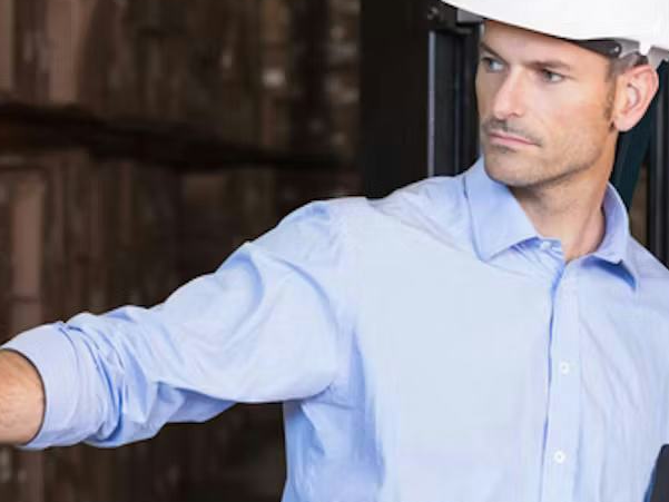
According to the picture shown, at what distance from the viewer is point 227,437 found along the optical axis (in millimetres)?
11659

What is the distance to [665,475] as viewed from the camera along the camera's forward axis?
6.78 ft

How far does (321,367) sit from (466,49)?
3.97 ft

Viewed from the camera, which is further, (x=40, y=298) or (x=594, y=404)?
(x=40, y=298)

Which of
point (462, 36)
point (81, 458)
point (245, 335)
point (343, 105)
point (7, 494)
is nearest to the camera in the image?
point (245, 335)

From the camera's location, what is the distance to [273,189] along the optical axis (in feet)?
39.7

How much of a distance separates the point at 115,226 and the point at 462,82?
510 centimetres

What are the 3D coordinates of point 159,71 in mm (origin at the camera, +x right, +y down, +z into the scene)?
(-667, -688, 8056)

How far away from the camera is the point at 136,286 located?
27.8ft

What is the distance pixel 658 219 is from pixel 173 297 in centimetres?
145

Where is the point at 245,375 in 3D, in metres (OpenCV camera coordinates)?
(-0.08, 0.12, 1.93)

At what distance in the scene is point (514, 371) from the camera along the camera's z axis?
201 centimetres

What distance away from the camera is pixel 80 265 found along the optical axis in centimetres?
713

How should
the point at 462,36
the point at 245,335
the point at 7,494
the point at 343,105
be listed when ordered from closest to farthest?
the point at 245,335
the point at 462,36
the point at 7,494
the point at 343,105

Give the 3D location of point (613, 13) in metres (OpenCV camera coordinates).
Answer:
(0.28, -0.23, 2.03)

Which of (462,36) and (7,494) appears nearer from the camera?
(462,36)

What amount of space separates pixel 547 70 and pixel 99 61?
477cm

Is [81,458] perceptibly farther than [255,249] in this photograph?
Yes

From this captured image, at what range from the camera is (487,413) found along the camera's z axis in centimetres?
198

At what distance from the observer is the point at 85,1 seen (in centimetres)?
636

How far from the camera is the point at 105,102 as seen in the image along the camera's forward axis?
693cm

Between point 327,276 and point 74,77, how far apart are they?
4.44m

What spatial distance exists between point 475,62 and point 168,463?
6640 millimetres
